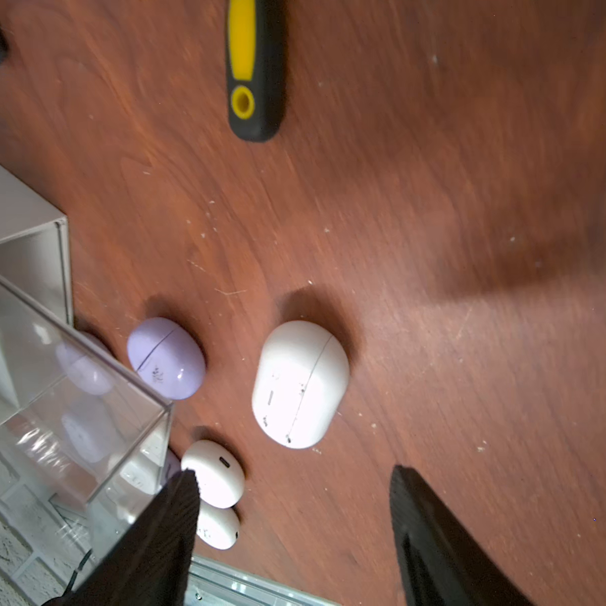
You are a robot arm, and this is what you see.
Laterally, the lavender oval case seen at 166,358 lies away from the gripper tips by seven centimetres to the left.
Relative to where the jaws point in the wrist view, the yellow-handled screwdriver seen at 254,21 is eleven centimetres up.
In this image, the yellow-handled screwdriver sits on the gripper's left.
